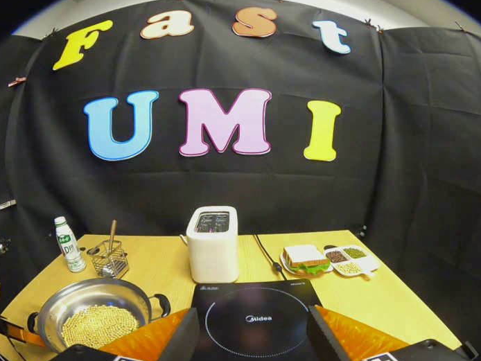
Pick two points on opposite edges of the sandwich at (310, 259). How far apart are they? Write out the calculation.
Real size ≈ 12.3 cm
Edges: (284, 261), (327, 258)
Size in pixels = √((327 − 284)² + (261 − 258)²) = 43 px
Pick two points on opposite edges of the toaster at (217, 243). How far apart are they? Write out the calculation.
Real size ≈ 11.8 cm
Edges: (188, 245), (237, 243)
Size in pixels = √((237 − 188)² + (245 − 243)²) = 49 px
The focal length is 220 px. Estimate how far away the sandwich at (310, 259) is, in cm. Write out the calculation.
Depth = focal length × real size / size in pixels = 220 × 12.3 / 43 = 62.9 cm
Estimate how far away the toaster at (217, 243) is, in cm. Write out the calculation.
Depth = focal length × real size / size in pixels = 220 × 11.8 / 49 = 53.0 cm
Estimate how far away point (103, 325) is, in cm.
36.0
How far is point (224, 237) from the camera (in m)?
0.511
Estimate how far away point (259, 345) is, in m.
0.329
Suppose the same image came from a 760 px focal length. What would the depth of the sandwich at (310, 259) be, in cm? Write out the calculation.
Depth = focal length × real size / size in pixels = 760 × 12.3 / 43 = 217.4 cm
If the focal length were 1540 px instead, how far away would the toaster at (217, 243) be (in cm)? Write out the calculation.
Depth = focal length × real size / size in pixels = 1540 × 11.8 / 49 = 370.9 cm
